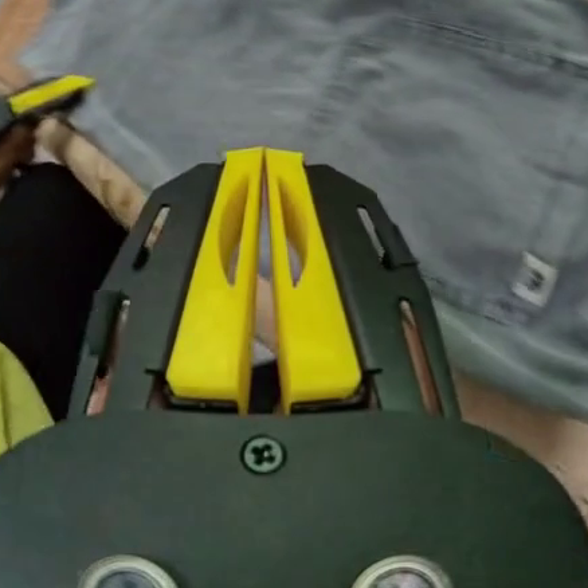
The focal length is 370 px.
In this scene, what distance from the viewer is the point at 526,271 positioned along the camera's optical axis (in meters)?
0.220

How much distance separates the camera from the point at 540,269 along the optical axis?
8.38 inches

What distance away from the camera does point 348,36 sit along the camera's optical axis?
26.5 centimetres

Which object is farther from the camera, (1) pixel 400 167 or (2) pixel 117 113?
(2) pixel 117 113

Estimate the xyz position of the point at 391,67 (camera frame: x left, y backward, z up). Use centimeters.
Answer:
(-8.3, -25.4, 17.5)

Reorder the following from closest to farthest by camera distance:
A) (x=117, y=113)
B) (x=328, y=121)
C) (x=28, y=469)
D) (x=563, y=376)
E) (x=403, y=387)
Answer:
1. (x=28, y=469)
2. (x=403, y=387)
3. (x=563, y=376)
4. (x=328, y=121)
5. (x=117, y=113)

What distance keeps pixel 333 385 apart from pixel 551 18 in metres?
0.303

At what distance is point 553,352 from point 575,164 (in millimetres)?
117

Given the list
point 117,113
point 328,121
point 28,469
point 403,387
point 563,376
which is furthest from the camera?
point 117,113

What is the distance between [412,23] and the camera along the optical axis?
23.8 cm

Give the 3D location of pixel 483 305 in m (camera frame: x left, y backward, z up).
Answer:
(-0.126, -0.238, -0.014)

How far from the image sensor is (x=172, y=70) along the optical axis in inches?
14.37

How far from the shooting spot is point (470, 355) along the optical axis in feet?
0.775

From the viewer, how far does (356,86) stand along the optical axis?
0.269 meters

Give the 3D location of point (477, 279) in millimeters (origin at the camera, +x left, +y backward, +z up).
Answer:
(-124, -241, 4)

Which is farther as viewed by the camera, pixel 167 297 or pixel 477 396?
pixel 477 396

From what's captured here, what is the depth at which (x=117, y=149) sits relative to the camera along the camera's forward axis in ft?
1.272

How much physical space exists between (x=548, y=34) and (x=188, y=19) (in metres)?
0.398

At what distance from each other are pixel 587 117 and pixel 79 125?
1.861ft

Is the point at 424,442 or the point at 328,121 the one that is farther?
the point at 328,121

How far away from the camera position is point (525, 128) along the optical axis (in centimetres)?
21.2

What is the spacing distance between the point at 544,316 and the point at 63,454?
0.816ft

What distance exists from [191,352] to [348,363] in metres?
0.030
